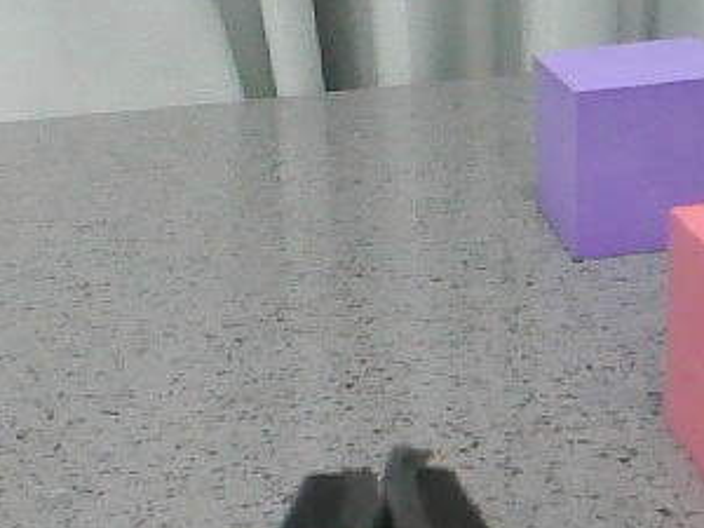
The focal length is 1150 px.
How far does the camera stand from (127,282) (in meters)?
0.411

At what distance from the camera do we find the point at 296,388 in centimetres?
32.7

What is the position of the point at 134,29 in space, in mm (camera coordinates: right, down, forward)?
(-116, -125, 620)

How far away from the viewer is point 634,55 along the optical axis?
1.342 ft

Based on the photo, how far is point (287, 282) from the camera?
39.9cm

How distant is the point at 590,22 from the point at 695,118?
0.276 m

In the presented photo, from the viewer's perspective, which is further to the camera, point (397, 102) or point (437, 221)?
point (397, 102)

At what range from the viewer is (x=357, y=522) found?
0.103 meters

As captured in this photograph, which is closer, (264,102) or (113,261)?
(113,261)

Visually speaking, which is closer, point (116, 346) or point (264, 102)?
point (116, 346)

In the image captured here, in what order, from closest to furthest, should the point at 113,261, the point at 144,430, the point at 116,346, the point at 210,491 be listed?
the point at 210,491 < the point at 144,430 < the point at 116,346 < the point at 113,261

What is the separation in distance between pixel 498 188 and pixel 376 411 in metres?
0.180

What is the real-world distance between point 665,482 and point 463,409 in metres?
0.060

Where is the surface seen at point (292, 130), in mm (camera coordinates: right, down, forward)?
(-30, -67, 574)

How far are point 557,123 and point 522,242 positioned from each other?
44 millimetres

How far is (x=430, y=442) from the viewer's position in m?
0.294

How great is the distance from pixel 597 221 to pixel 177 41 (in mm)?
313

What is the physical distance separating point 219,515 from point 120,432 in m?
0.053

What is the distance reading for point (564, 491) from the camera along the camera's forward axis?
0.883 feet

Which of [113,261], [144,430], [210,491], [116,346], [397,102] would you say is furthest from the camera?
[397,102]

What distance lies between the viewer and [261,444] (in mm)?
300

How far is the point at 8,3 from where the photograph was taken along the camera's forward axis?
2.010 ft

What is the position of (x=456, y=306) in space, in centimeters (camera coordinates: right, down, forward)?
(3.4, 1.4, 36.8)
